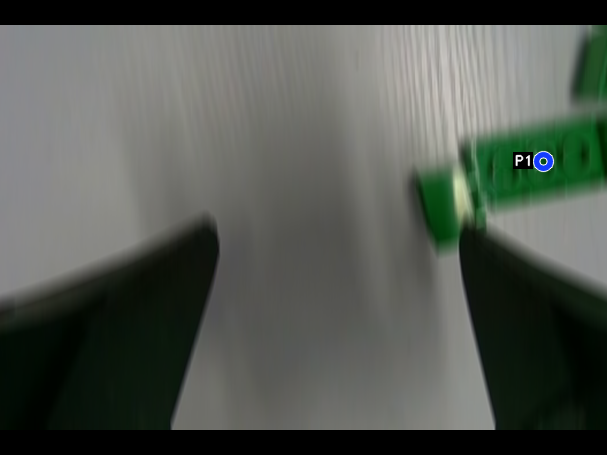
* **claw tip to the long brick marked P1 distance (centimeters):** 11
